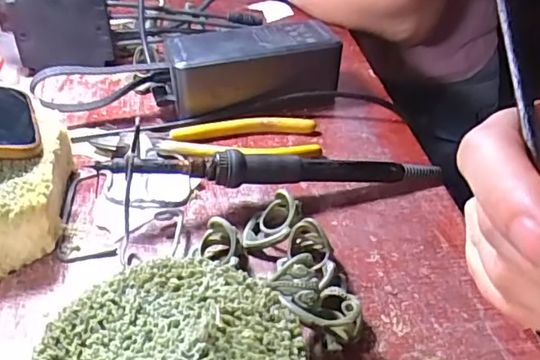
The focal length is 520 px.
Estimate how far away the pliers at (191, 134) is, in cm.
36.3
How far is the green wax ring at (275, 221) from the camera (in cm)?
28.9
